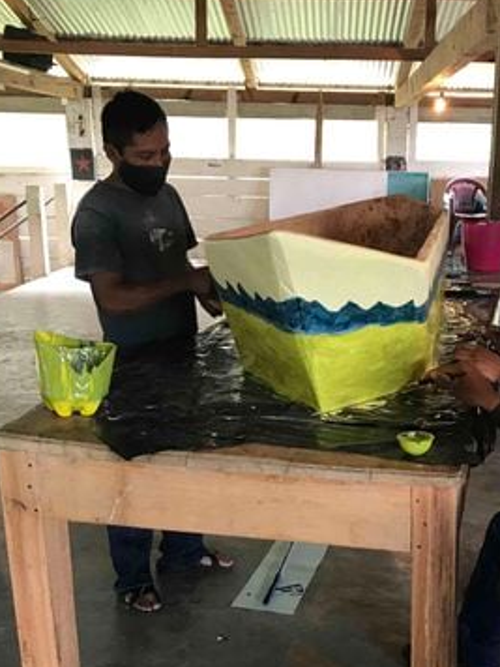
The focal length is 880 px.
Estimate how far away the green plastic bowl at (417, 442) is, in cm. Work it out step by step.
Opposite edges: (396, 439), (434, 439)
Actual size ≈ 6.5 cm
Size in the image = 434 - 396 = 38 px
Depth = focal length · actual size / size in the image = 880 · 6.5 / 38 = 150.5 cm
